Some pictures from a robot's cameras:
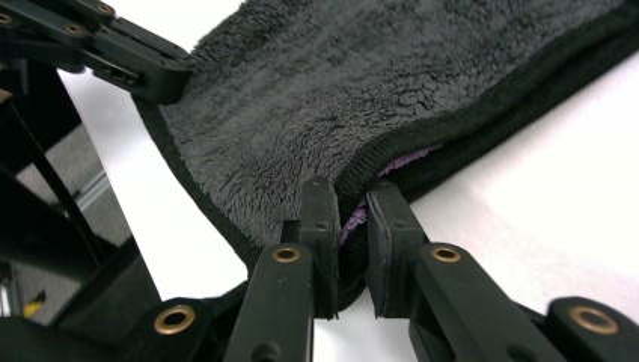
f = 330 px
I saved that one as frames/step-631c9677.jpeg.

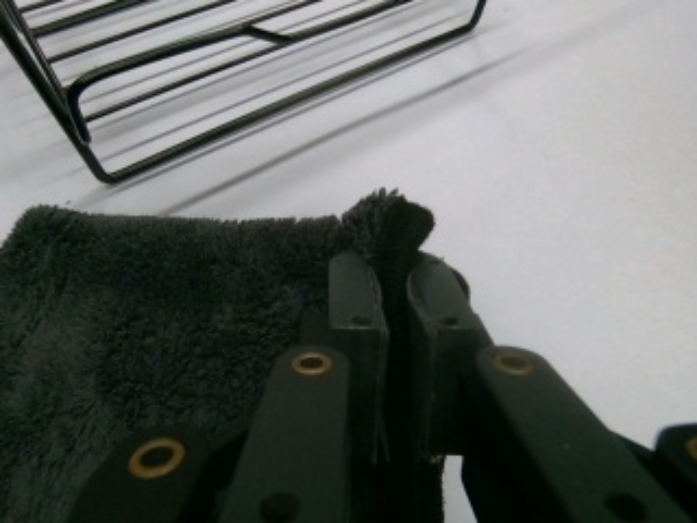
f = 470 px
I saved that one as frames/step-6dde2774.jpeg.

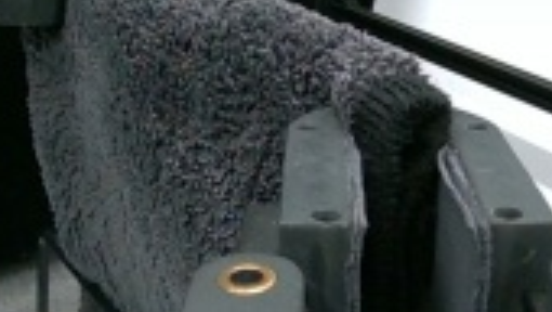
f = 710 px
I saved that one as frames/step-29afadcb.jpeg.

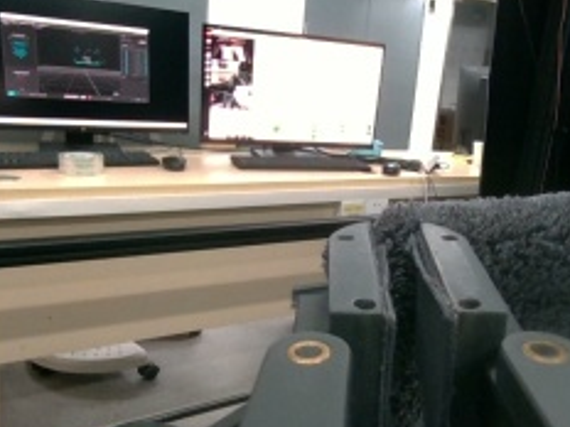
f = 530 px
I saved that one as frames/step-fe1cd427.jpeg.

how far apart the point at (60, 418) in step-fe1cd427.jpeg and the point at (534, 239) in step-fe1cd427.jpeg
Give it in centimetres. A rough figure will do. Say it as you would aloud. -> one hundred sixty-eight centimetres
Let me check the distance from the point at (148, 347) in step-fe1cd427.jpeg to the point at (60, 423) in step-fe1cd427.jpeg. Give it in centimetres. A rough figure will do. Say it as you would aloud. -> forty-seven centimetres
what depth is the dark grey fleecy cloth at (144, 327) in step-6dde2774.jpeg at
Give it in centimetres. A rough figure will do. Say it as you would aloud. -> twelve centimetres
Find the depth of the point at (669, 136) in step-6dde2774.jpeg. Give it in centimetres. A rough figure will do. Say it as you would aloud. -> twenty-two centimetres
